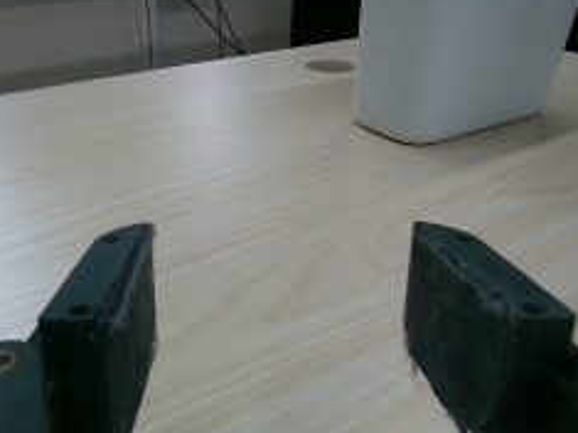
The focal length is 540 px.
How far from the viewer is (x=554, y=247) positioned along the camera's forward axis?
0.829 feet

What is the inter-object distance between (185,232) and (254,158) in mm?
92

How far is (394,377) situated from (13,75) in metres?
1.495

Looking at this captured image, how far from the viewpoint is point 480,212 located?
279 millimetres

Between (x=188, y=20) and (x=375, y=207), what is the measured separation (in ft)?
4.968

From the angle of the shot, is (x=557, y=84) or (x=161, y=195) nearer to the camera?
(x=161, y=195)

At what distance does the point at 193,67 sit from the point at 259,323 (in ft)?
1.205

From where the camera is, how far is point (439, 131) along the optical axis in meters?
0.344

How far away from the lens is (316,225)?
0.849ft

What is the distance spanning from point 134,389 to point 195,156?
0.833ft

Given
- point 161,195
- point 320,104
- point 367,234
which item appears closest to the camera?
point 367,234

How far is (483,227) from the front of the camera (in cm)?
26.5

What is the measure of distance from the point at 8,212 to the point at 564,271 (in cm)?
25.8

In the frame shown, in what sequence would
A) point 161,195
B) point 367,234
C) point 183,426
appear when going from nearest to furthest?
point 183,426 < point 367,234 < point 161,195

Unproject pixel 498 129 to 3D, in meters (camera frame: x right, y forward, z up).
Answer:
(0.145, 0.387, 0.061)

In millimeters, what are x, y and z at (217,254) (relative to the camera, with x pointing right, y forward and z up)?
(-32, 232, -17)

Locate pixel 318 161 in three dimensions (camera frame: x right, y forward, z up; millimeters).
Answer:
(17, 325, 33)

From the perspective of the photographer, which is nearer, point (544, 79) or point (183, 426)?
point (183, 426)

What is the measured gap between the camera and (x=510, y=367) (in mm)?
74

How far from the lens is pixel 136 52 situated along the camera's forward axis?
1567 millimetres

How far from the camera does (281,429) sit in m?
0.156

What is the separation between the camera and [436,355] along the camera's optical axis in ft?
0.306

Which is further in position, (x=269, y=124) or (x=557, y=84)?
(x=557, y=84)
